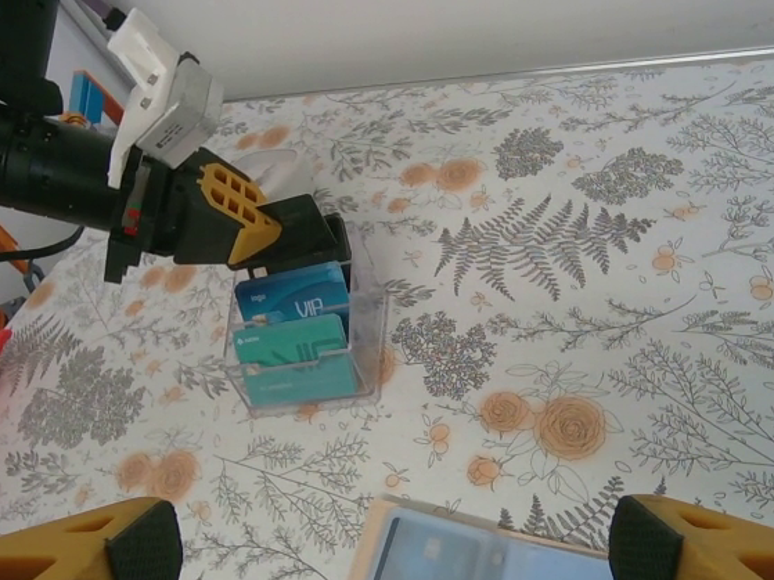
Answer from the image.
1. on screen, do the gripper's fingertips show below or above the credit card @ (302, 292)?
below
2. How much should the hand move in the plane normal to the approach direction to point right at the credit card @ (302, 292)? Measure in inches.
left by 2.6 inches, down by 3.2 inches
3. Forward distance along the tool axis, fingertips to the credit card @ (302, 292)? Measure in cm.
~29.4 centimetres
